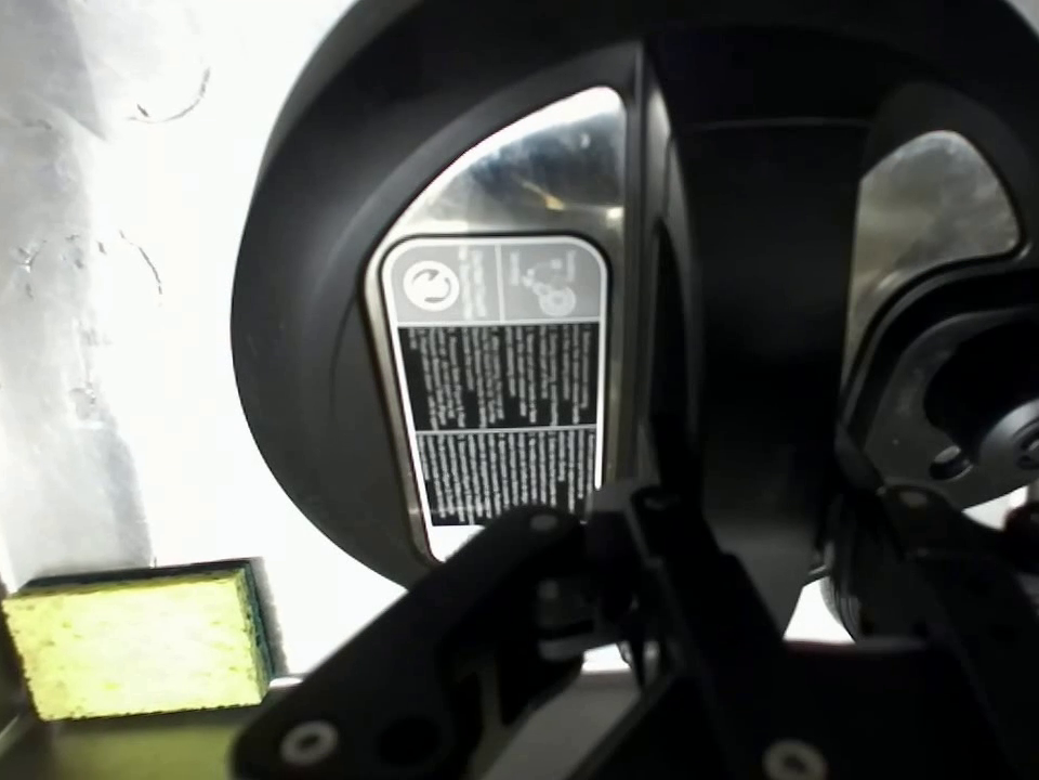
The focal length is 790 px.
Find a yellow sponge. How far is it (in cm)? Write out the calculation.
Pixel: (137, 640)
Opposite edges: (19, 652), (261, 632)
Size in pixels = √((261 - 19)² + (652 - 632)²) = 243 px
True size ≈ 12.1 cm
Depth = focal length × true size / size in pixels = 790 × 12.1 / 243 = 39.3 cm
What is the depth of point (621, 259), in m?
0.16
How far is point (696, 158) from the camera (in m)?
0.12
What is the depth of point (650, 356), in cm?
15.8
